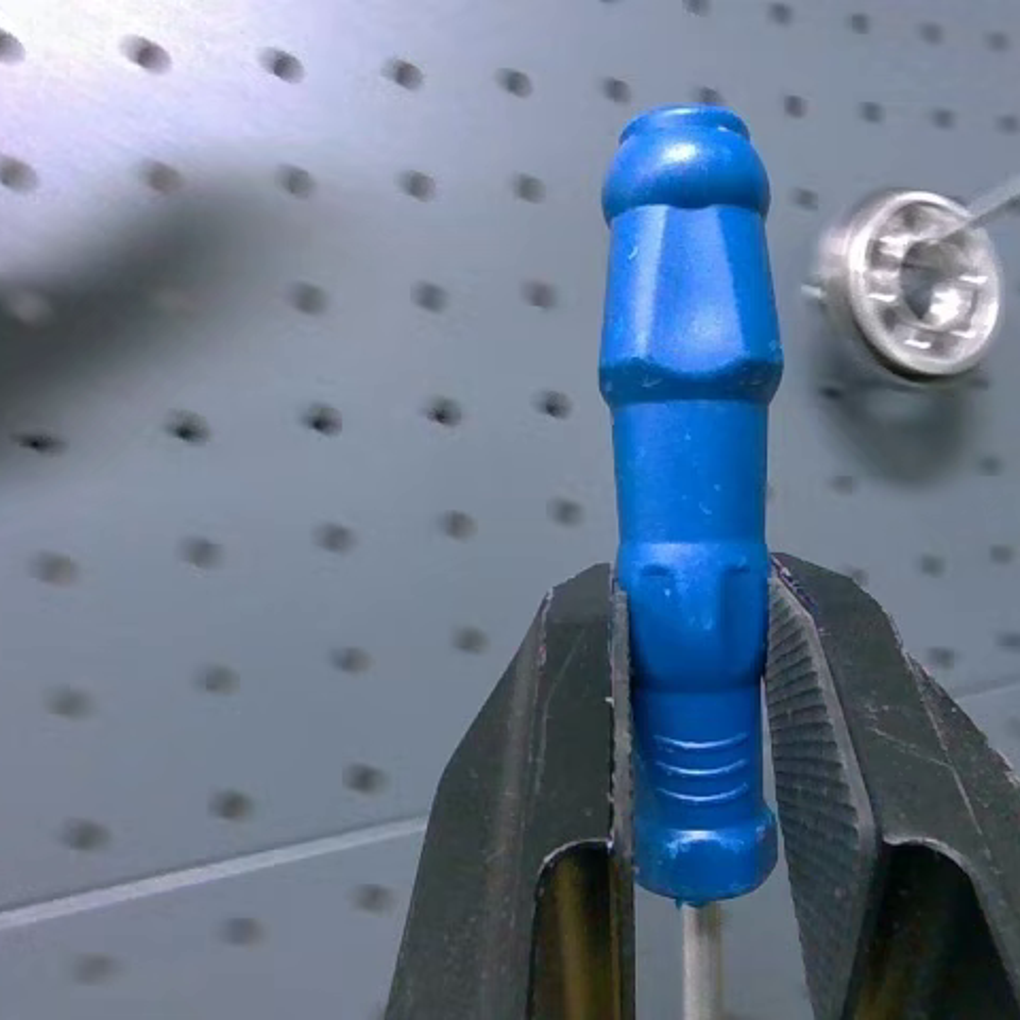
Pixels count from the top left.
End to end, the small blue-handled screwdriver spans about nine centimetres.
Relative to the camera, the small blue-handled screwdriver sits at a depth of nine centimetres.
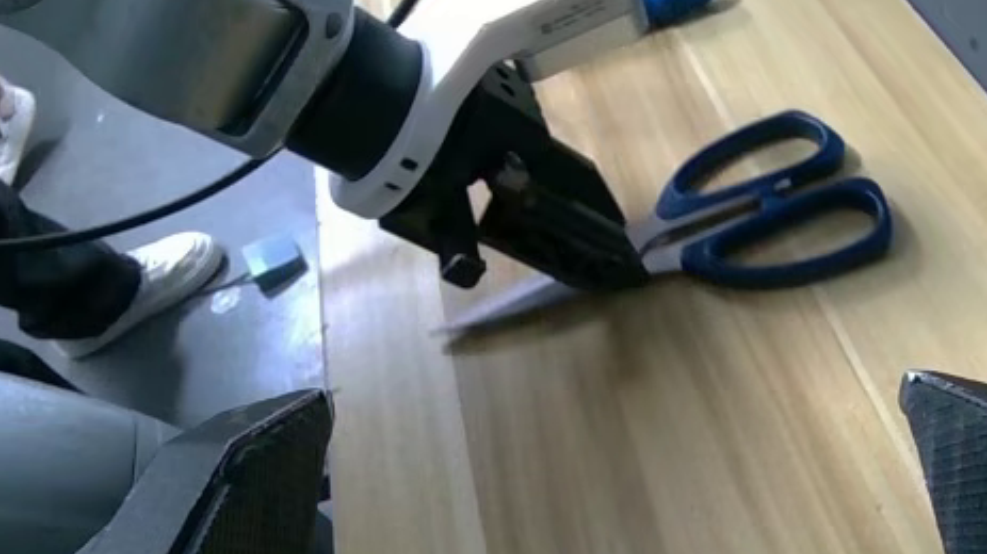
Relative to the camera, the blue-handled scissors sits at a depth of thirty-three centimetres.
